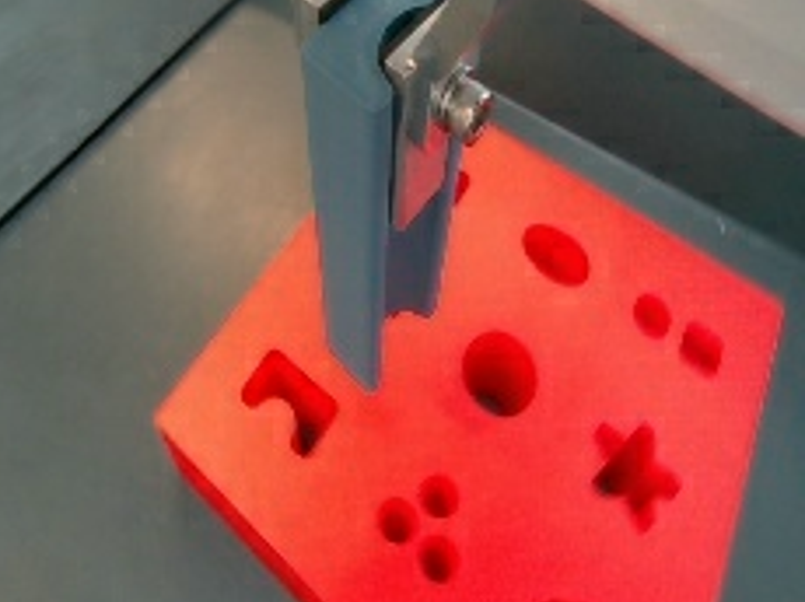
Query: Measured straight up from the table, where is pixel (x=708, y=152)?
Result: It's 2.8 centimeters up.
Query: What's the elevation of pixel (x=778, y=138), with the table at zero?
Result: Its height is 5.1 centimeters.
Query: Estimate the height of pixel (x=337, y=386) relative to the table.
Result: It's 5.0 centimeters up.
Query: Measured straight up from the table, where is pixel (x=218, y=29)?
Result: It's 0.0 centimeters up.
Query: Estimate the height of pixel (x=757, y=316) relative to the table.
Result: It's 5.0 centimeters up.
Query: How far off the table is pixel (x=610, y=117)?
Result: Its height is 1.9 centimeters.
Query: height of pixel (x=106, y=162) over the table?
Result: It's 0.0 centimeters up.
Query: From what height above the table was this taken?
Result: It's 28.4 centimeters up.
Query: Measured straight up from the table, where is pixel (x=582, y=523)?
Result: It's 5.0 centimeters up.
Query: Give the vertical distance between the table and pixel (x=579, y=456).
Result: Its height is 5.0 centimeters.
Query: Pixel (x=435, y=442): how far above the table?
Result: Its height is 5.0 centimeters.
